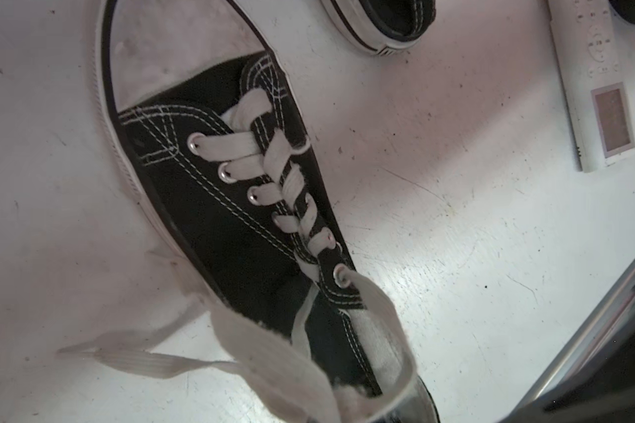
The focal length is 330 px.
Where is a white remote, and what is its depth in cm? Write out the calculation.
Pixel: (583, 36)
Edge pixels: (559, 67), (617, 56)
Size in the image = √((617 − 559)² + (67 − 56)²) = 59 px
Physical size ≈ 4.7 cm
Depth = focal length × physical size / size in the image = 330 × 4.7 / 59 = 26.3 cm
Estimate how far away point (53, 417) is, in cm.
15.9
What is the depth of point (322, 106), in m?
0.201
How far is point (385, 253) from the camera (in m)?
0.214
